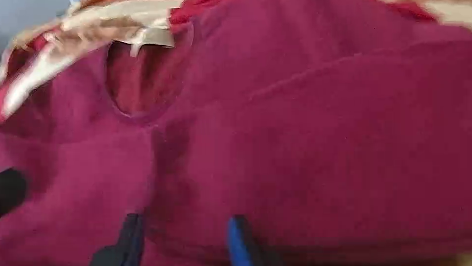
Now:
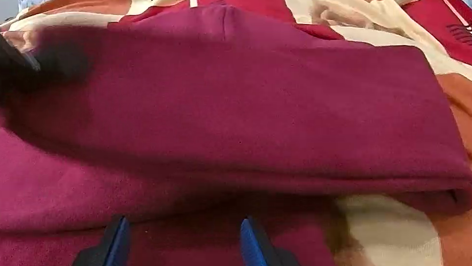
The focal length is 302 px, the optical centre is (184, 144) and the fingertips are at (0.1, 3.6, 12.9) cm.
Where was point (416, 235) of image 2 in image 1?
out of view
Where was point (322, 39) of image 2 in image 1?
[419, 23]
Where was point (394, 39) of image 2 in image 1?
out of view
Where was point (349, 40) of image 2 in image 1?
[446, 24]
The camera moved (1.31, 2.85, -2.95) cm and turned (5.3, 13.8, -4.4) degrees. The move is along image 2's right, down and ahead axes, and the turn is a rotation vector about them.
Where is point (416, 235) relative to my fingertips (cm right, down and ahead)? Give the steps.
In image 1: out of view, so can't triangulate
Depth by eye ~ 11.5 cm
Right of the camera ~ 11.9 cm
Down from the camera ~ 4.7 cm
From the fingertips = (right, down, depth) - fingertips = (11.9, 4.7, 11.5) - (0.1, 3.6, 12.9) = (11.8, 1.1, -1.4) cm
Between the fingers? no
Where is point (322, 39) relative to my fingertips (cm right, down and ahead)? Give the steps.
In image 1: (419, 23)
Lens distortion: too large to triangulate
Depth by eye ~ 21.2 cm
Right of the camera ~ 11.0 cm
Down from the camera ~ -8.3 cm
From the fingertips = (right, down, depth) - fingertips = (11.0, -8.3, 21.2) - (0.1, 3.6, 12.9) = (10.9, -11.9, 8.3) cm
Between the fingers? no
